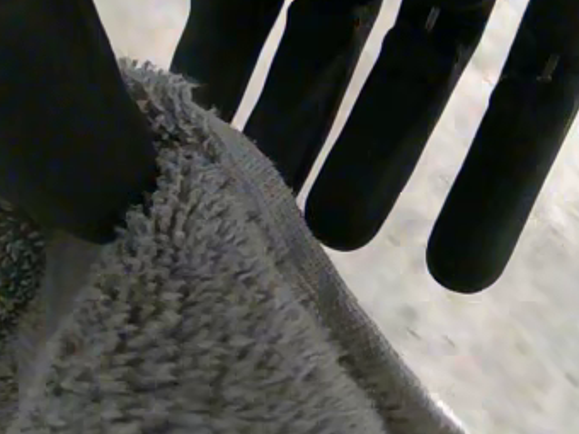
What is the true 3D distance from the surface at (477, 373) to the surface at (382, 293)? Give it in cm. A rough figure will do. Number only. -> 11
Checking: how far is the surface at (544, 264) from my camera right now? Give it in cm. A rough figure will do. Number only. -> 58
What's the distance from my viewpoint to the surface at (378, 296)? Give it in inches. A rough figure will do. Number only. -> 24
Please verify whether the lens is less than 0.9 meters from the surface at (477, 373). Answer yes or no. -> yes
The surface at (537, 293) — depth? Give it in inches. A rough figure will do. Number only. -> 23
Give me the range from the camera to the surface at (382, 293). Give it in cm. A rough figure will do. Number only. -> 61
